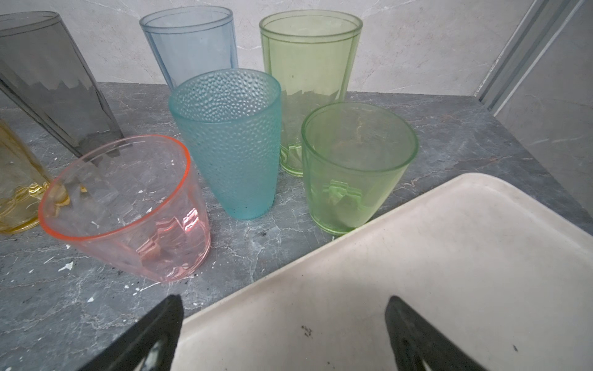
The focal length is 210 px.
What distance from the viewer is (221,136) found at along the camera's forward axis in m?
0.131

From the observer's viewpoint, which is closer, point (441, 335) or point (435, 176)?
point (441, 335)

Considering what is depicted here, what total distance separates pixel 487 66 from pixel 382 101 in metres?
0.188

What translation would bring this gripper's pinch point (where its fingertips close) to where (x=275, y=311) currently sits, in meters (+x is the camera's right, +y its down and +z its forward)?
(-0.005, 0.041, 0.068)

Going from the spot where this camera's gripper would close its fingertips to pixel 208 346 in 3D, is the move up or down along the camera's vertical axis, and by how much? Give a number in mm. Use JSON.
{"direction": "down", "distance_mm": 56}

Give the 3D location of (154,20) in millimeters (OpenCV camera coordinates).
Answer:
(-124, -149, 201)

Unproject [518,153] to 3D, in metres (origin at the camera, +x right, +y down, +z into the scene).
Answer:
(0.308, -0.039, 0.273)

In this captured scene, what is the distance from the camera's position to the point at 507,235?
0.199 m

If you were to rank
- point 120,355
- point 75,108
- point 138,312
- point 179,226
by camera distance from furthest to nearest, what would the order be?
point 75,108 > point 138,312 > point 179,226 > point 120,355

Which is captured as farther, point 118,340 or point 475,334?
point 475,334

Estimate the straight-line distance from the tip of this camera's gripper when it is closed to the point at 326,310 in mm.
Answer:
86

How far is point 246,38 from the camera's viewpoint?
0.383 meters

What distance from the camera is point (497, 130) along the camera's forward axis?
0.307 m

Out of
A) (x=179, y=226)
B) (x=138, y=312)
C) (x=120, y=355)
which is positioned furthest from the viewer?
(x=138, y=312)

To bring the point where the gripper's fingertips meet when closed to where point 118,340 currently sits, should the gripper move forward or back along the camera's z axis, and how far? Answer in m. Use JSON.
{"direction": "back", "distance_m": 0.026}

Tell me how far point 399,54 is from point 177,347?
0.480 metres

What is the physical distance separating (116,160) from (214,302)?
0.422 feet

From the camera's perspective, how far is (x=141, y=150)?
0.165 meters

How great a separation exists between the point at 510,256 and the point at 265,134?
0.239 metres

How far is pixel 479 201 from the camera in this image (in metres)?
0.224

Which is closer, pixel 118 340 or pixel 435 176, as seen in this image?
pixel 118 340

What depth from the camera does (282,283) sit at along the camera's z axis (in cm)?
17.5

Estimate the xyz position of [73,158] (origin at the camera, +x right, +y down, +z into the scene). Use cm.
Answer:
(-29.5, -3.7, 29.2)

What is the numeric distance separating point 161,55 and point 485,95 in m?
0.518

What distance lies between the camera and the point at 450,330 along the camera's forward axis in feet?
0.499

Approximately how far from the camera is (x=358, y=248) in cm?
19.4

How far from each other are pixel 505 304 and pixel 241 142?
0.232 meters
